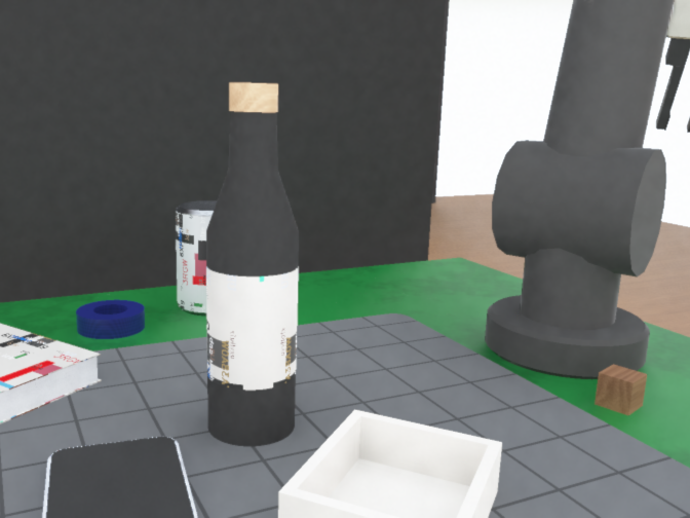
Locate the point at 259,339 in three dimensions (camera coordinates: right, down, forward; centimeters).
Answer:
(-5.4, 5.1, 43.7)

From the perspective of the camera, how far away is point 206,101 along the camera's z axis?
884 millimetres

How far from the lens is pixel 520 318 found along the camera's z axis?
25.00 inches

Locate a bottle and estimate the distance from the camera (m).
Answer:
(252, 283), 0.428 m

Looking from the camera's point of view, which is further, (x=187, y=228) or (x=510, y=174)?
(x=187, y=228)

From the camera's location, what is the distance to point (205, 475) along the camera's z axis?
41.7 centimetres

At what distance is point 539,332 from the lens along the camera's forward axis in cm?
59.8

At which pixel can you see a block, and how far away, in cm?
(620,390), 52.9 cm

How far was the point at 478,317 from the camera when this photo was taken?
74.8cm

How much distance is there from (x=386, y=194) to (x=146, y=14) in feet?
1.385

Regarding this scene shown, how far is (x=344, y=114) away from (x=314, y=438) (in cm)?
61.0

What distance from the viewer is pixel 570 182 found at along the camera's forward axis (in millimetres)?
579

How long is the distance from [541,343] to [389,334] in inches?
5.87

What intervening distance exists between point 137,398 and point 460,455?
247mm

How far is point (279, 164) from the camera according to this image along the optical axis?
3.126 feet

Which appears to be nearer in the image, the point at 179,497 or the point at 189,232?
the point at 179,497

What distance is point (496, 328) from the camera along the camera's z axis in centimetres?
63.1

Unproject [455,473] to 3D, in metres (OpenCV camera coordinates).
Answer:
(0.066, 0.127, 0.416)

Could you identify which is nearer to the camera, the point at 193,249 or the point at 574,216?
the point at 574,216
